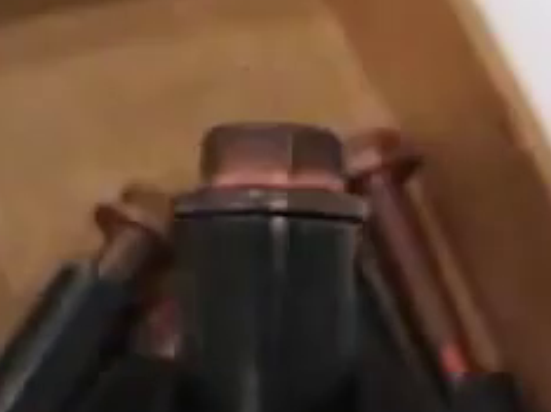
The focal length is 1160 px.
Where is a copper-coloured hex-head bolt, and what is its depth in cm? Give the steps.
Pixel: (382, 161)
Endpoints: (374, 131), (441, 374)
Apparent size = sqrt((441 - 374)^2 + (374 - 131)^2) = 252 px
Real size ≈ 5.1 cm
Depth = focal length * real size / apparent size = 1160 * 5.1 / 252 = 23.5 cm
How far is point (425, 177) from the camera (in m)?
0.247
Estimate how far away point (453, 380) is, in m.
0.217
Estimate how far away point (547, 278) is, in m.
0.215
